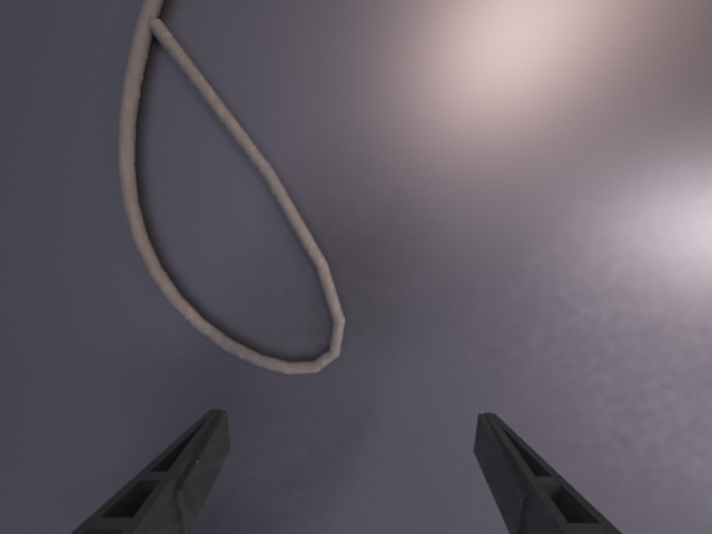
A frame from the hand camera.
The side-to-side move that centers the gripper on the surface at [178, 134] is 7.9 cm to the left.
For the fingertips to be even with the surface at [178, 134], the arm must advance 7.1 cm.
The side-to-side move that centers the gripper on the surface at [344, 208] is 0.4 cm to the left.
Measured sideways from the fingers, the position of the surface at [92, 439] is 14.2 cm to the left.
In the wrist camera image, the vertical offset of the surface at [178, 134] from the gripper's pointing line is 9.6 cm up.
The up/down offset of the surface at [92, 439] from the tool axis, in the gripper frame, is 6.0 cm down.
